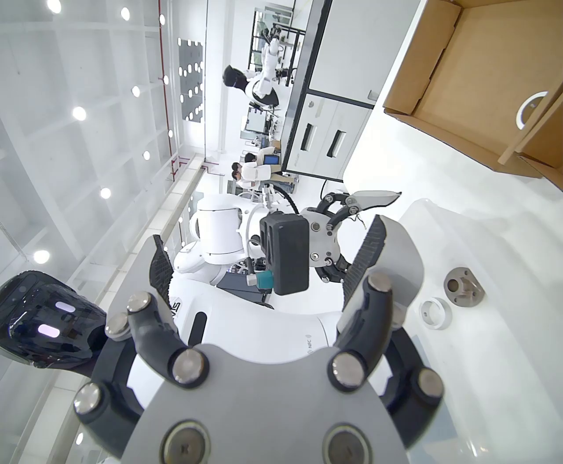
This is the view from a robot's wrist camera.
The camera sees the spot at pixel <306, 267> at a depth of 0.18 m.
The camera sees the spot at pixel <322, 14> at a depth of 0.62 m.
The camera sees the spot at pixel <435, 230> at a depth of 0.35 m.
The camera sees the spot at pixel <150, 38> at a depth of 4.91 m.
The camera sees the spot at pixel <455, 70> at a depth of 0.34 m.
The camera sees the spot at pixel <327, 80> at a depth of 0.78 m.
